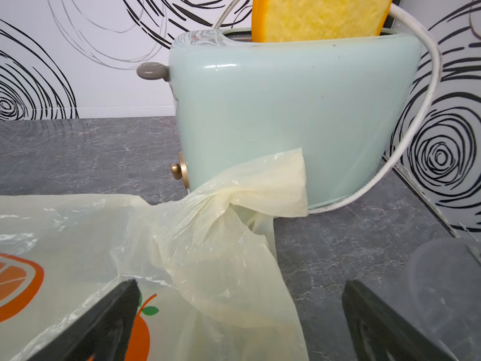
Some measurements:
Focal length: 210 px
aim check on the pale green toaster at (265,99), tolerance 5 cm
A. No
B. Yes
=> A.
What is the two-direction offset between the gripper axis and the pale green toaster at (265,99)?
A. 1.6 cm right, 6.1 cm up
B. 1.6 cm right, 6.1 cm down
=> A.
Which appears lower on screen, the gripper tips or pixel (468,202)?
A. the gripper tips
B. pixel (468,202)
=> A.
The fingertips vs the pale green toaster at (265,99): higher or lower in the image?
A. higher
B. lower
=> B.
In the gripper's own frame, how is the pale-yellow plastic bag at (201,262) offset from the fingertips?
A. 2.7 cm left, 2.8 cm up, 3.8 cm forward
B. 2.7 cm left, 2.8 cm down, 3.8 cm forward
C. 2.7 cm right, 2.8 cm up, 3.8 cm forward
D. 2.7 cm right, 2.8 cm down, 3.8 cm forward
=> B.
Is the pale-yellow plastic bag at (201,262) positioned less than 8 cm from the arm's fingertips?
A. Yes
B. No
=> A.
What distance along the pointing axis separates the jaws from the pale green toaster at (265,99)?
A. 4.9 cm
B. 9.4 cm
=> B.
